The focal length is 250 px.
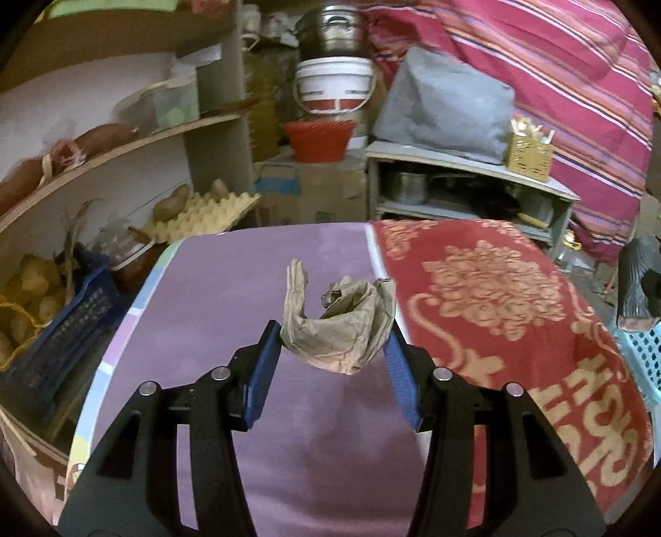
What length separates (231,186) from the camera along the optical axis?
2.471 feet

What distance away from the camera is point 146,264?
0.437 metres

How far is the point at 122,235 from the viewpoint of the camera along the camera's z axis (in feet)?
1.408

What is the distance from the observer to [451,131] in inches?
27.02

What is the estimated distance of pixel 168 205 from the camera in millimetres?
604

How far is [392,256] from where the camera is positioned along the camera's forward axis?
366mm

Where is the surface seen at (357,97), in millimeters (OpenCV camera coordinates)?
(99, -600, 784)

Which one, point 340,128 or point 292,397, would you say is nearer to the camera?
point 292,397

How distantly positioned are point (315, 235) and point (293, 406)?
27.2cm

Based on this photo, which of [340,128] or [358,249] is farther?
[340,128]

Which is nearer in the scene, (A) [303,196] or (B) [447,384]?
(B) [447,384]

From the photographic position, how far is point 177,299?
0.307 meters

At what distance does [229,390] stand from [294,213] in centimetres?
73.0

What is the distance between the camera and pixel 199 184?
0.783 metres

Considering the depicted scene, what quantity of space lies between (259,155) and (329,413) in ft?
2.673

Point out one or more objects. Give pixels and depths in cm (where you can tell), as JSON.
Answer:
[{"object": "low shelf", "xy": [467, 161], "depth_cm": 67.3}, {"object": "crumpled brown paper bag", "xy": [343, 318], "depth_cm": 10.5}, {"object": "red basket", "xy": [320, 141], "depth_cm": 69.0}, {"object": "cup", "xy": [636, 285]}, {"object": "egg tray", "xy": [207, 215], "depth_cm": 64.2}, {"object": "striped cloth", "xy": [558, 83]}]

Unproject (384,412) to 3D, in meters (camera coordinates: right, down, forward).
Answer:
(0.046, 0.128, 0.188)

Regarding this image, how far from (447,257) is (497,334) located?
153 mm
